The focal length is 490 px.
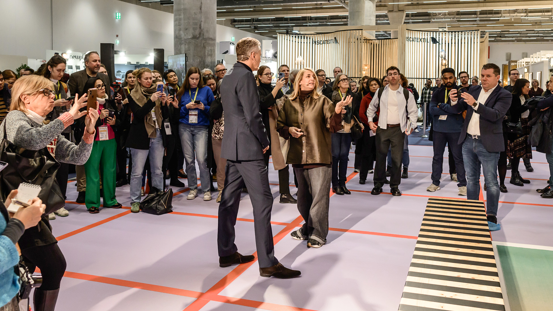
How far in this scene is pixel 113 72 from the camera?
50.6 feet

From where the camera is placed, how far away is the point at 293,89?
14.1 ft

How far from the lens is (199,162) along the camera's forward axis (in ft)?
19.9

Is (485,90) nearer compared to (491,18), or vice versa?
(485,90)

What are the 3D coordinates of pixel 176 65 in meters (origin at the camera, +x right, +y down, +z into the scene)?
(-1.86, -1.68, 9.29)

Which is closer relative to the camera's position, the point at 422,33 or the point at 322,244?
the point at 322,244

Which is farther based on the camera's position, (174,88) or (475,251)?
(174,88)

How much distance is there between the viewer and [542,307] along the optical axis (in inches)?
116

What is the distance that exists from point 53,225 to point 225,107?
94.7 inches

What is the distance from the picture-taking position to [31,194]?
5.94 ft

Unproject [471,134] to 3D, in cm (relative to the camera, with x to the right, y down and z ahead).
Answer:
(190, -21, 468)

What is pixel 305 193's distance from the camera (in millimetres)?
4325

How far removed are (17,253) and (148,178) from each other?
495 centimetres

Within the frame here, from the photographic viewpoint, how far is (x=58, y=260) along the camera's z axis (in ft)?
7.76

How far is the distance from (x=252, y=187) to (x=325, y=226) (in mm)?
988

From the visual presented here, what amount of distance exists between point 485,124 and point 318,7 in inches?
730

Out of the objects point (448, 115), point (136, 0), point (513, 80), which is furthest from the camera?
point (136, 0)

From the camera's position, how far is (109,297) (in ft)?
10.4

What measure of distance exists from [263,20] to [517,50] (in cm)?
1830

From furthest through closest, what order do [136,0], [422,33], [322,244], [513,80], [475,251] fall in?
[136,0] → [422,33] → [513,80] → [322,244] → [475,251]

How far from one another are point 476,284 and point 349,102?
7.07 ft

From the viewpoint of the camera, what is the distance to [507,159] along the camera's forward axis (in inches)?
302

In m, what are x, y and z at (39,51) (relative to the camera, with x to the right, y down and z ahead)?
(-7.77, -3.41, 16.67)
